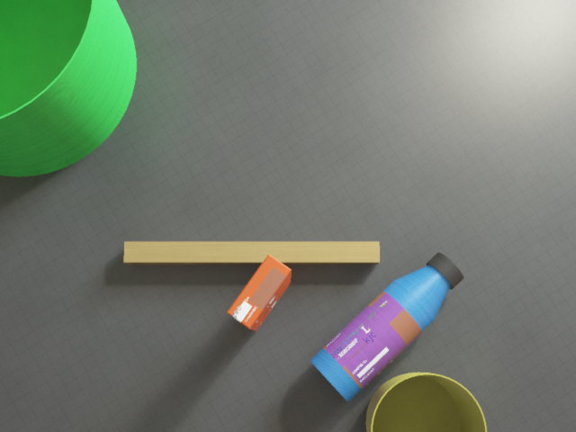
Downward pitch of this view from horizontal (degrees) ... 81
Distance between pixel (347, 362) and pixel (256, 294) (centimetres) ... 11.4
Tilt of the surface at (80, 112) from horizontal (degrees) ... 90
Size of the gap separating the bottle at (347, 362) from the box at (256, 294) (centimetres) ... 5.0
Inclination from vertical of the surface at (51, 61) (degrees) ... 90
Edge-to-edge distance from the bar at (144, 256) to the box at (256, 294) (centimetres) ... 0.4
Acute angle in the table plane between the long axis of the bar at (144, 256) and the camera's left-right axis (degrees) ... 0
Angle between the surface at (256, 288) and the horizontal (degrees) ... 0
